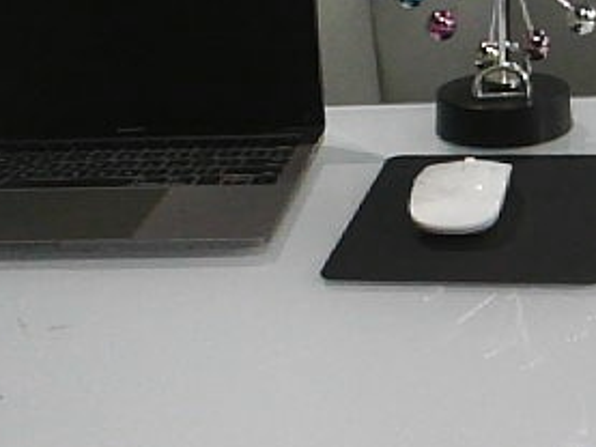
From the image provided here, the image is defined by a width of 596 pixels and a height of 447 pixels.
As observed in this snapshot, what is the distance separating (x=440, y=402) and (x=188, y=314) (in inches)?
6.58

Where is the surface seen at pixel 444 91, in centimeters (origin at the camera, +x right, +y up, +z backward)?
(11.5, 10.4, -83.1)

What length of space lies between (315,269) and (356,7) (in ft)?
1.613

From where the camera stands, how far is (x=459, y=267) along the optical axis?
23.49 inches

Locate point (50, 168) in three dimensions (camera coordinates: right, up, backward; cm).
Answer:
(-17.6, 3.9, -80.2)

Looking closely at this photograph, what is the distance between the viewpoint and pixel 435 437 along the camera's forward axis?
1.461 feet

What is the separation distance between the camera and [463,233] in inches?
24.34

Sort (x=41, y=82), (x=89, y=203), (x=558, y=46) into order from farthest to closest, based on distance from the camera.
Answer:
(x=558, y=46) → (x=41, y=82) → (x=89, y=203)

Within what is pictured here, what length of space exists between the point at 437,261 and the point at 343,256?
57 millimetres

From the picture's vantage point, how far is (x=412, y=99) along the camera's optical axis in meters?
1.073

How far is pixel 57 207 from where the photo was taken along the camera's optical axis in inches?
28.59

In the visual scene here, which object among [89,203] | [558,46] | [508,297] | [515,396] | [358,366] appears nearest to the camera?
[515,396]

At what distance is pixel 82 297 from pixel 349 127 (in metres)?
0.318

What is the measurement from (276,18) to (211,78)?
2.72 inches

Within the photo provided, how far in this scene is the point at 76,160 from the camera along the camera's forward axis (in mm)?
813

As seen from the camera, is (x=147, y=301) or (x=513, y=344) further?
(x=147, y=301)

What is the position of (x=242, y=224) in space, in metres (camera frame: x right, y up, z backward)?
(-0.034, -0.001, -0.669)

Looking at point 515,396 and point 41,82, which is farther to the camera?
point 41,82

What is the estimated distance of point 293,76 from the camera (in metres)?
0.825

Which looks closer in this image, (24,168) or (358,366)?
(358,366)

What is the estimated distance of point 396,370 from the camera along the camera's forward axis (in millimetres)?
502

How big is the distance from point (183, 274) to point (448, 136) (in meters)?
0.274

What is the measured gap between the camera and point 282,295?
1.935 feet
